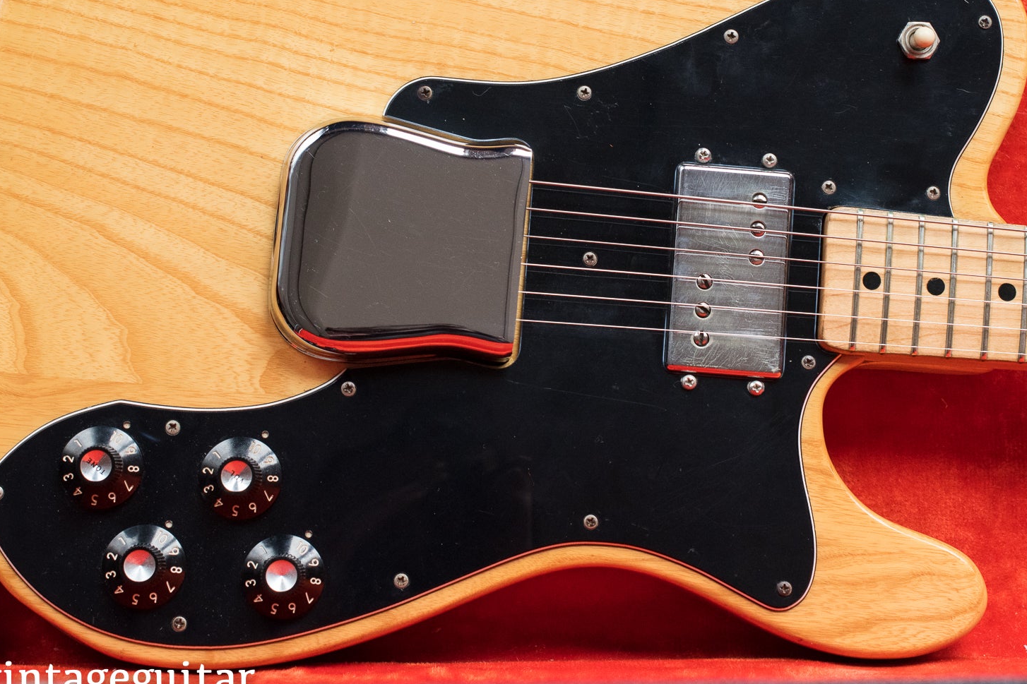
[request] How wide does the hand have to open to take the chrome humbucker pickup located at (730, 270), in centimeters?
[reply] About 4.3 cm.
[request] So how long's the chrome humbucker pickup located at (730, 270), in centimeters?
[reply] Around 7.7 cm, longest side.
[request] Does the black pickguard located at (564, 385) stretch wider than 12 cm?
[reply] yes
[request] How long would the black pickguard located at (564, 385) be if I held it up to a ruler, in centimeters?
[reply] I make the black pickguard located at (564, 385) about 39.0 cm.
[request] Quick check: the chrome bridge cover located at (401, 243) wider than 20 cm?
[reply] no
